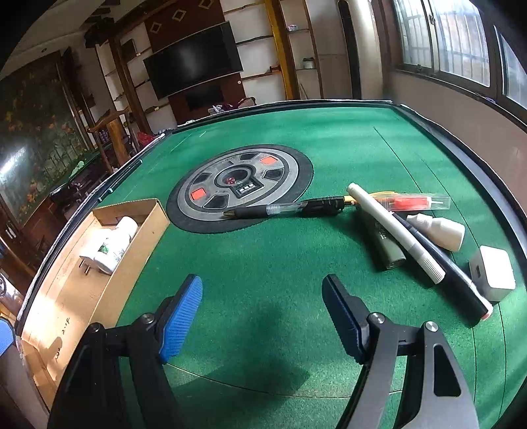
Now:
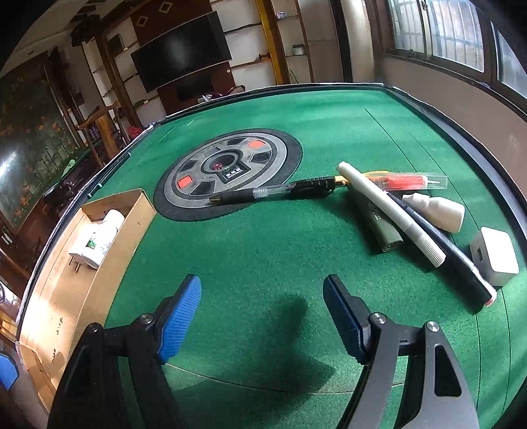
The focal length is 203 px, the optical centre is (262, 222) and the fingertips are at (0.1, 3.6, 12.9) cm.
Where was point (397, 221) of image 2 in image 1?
[401, 241]
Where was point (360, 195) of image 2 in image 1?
[368, 215]
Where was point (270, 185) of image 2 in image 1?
[282, 203]
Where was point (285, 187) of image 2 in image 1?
[297, 205]
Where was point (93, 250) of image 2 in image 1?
[105, 255]
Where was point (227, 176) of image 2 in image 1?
[240, 191]
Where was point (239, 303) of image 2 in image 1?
[251, 313]
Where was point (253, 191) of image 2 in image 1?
[266, 207]
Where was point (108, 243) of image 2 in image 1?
[122, 250]
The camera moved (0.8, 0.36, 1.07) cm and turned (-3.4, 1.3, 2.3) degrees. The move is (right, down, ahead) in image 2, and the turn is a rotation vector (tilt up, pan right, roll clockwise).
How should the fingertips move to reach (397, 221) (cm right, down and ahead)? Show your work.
Same point in image 1: (401, 241)
Lens distortion: too large to triangulate
Depth ≈ 13.5 cm
Right of the camera ≈ 10.7 cm
Down from the camera ≈ -0.1 cm
Offset = (right, down, depth) − fingertips = (10.7, -0.1, 13.5) − (0.1, 3.6, 12.9) = (10.6, -3.7, 0.6) cm
Between the fingers? no
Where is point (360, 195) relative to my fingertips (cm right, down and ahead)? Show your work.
Same point in image 1: (368, 215)
Lens distortion: too large to triangulate
Depth ≈ 16.8 cm
Right of the camera ≈ 8.9 cm
Down from the camera ≈ -2.4 cm
Offset = (right, down, depth) − fingertips = (8.9, -2.4, 16.8) − (0.1, 3.6, 12.9) = (8.8, -6.0, 3.9) cm
Between the fingers? no
